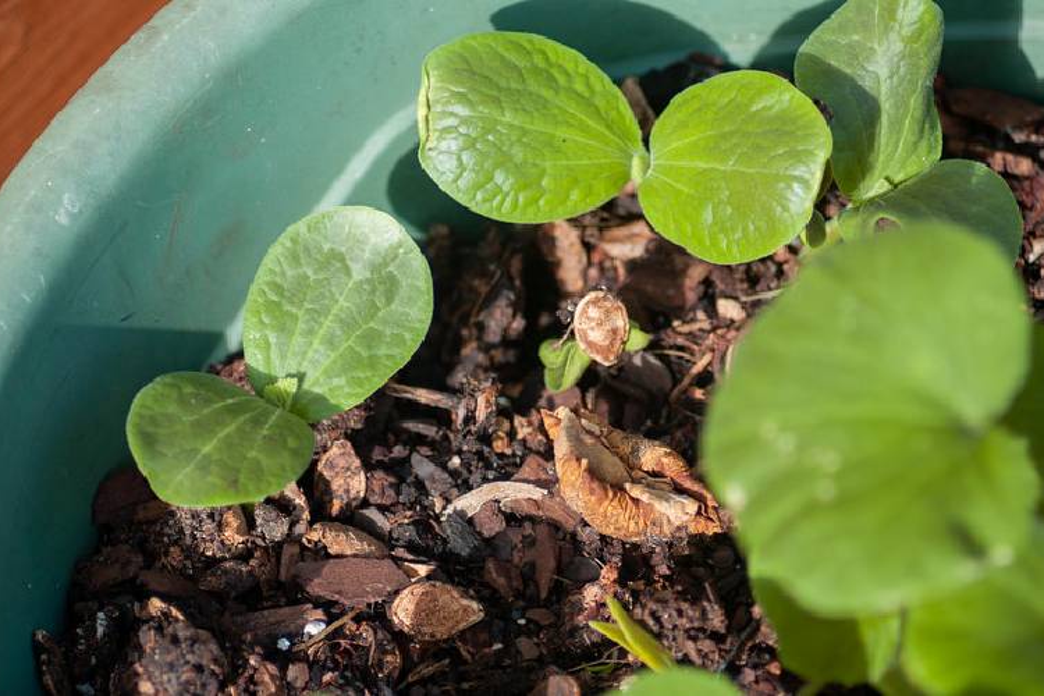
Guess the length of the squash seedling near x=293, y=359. 6.0 centimeters
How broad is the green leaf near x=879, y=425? 5.0 centimeters
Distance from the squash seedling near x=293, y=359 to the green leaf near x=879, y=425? 12.4 centimeters
